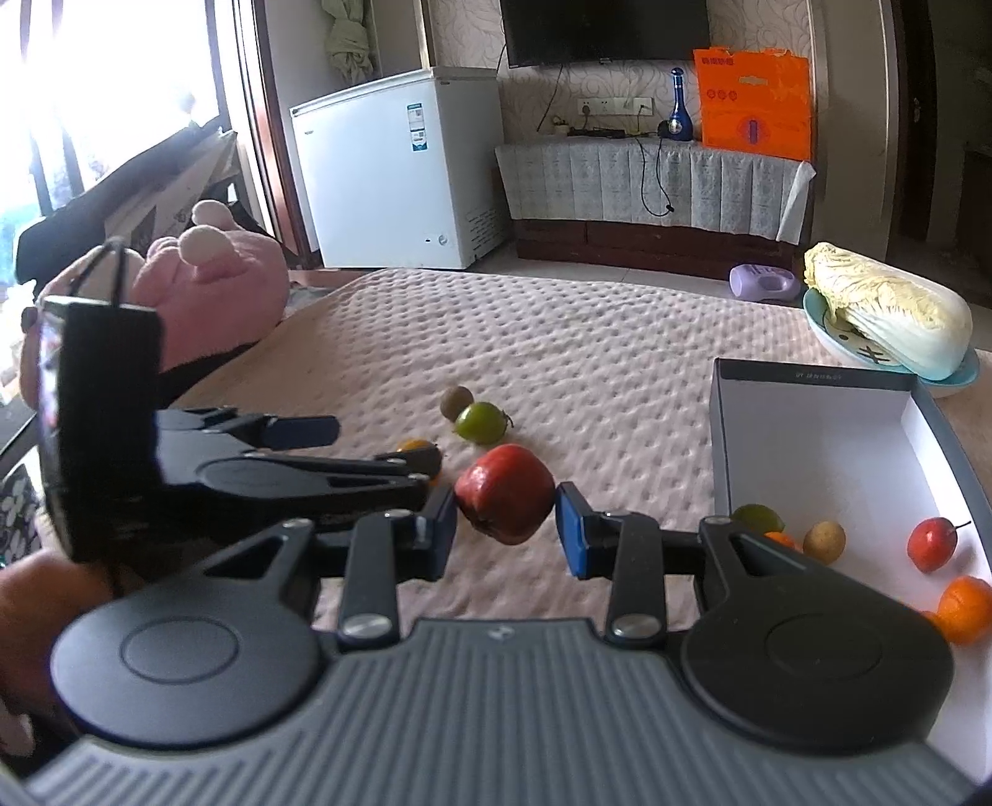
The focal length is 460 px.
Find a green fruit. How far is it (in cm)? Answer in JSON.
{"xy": [480, 423], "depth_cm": 30.3}
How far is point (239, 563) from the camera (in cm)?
6.9
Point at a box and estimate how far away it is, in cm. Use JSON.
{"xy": [859, 449], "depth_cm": 24.6}
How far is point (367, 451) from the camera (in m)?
0.318
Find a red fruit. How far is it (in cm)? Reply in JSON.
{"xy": [504, 493], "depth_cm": 12.6}
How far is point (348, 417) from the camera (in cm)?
35.4
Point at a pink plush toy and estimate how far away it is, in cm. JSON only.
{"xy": [218, 284], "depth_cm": 41.8}
